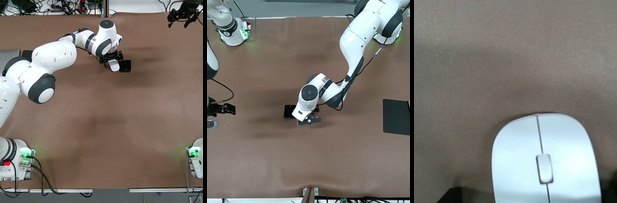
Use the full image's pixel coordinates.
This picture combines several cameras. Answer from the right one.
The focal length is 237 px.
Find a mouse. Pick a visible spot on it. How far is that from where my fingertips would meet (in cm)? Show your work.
Where the fingertips would meet: pixel (531, 202), depth ≈ 16.4 cm
Mouse: pixel (544, 190), depth ≈ 12.3 cm
Forward = object depth - fingertip depth = 12.3 - 16.4 = -4.1 cm
Right of the fingertips ≈ 0.9 cm
Down from the fingertips ≈ -2.2 cm
Distance = √(forward² + right² + down²) = √((-4.1)² + 0.9² + (-2.2)²) = 4.7 cm
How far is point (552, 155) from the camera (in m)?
0.123
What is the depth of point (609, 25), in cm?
13.1
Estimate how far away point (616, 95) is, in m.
0.138
